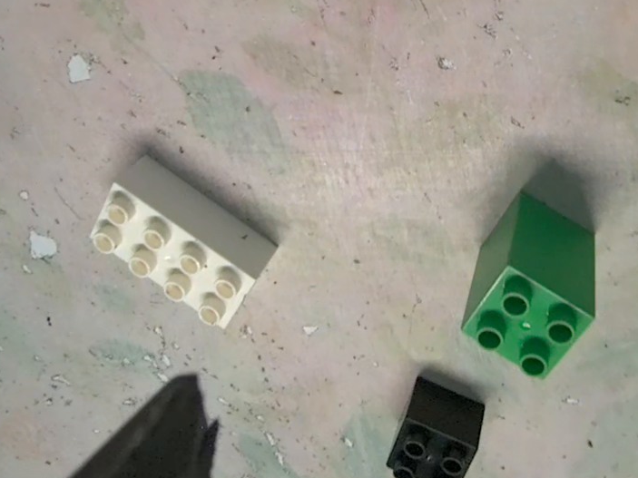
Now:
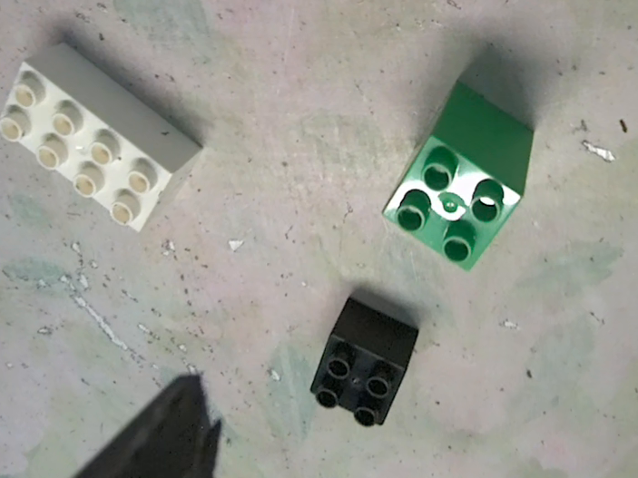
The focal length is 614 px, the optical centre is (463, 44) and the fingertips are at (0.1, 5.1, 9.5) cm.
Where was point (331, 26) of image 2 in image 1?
[400, 142]
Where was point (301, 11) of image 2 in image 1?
[372, 129]
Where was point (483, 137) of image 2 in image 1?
[552, 255]
